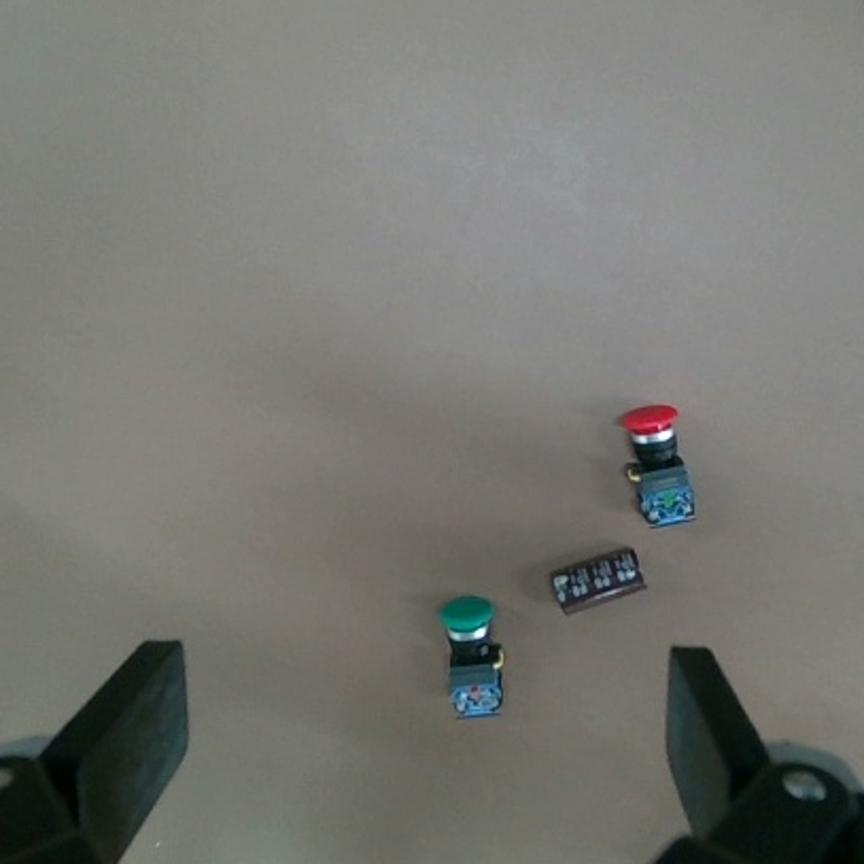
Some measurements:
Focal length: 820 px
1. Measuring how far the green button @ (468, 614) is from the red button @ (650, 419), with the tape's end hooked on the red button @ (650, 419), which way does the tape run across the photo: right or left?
Left.
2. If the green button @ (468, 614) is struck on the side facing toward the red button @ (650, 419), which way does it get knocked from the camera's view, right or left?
Left.
